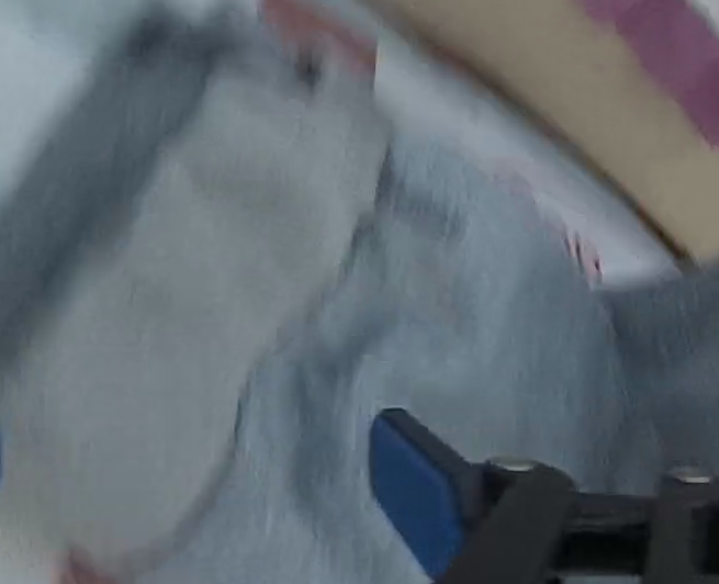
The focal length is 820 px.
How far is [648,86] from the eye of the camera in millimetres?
460

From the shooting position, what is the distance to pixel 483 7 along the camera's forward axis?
43.0 centimetres

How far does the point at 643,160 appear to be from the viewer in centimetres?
50.3

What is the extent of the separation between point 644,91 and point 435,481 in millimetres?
406

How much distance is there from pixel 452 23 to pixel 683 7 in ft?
0.434

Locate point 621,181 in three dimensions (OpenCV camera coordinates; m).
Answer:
(0.172, -0.068, 0.517)

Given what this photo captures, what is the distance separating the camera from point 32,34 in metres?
0.250

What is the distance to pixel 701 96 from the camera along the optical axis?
0.457 metres

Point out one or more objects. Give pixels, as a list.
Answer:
- grey garment (273,257)

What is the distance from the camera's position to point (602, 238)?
1.581 feet

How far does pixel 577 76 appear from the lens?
1.509 ft

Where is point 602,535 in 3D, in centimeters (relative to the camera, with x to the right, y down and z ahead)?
(3.2, 3.0, 9.8)

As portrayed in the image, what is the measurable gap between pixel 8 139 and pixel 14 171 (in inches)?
0.45

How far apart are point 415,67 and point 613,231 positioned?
0.554ft

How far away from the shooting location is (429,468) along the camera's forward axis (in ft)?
0.401
